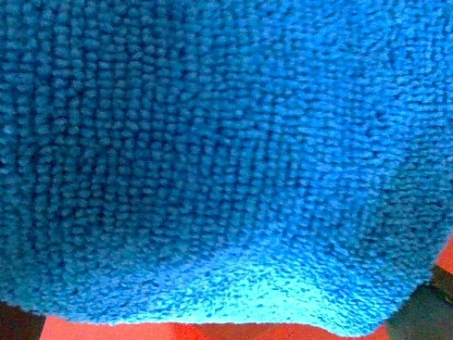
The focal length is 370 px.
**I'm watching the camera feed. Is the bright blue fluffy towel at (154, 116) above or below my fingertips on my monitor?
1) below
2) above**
2)

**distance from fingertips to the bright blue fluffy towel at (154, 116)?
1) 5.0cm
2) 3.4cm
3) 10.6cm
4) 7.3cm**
1)

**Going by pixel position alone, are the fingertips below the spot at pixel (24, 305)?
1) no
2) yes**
1)

